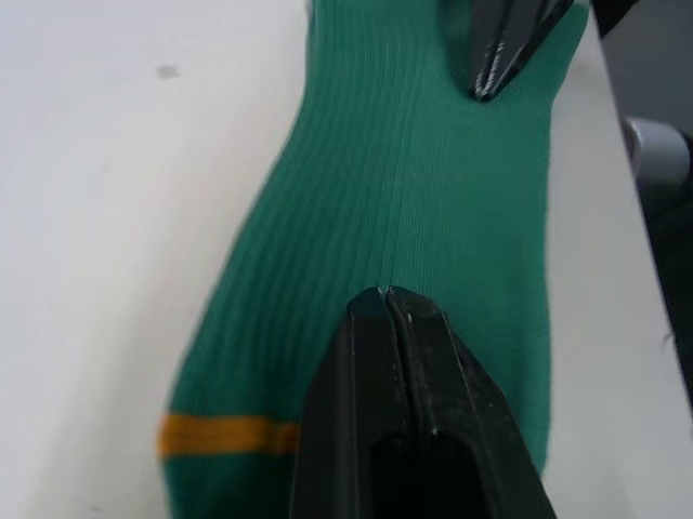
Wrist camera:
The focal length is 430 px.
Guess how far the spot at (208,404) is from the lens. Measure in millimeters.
I'd say 77 mm.

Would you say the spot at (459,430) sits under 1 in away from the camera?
nope

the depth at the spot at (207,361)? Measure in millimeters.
The depth is 81 mm.

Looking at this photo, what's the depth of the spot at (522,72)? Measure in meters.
It's about 0.136 m away.

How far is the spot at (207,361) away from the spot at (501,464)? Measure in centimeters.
Roughly 5.4 cm in a straight line.

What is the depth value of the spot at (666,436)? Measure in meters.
It's 0.104 m away.

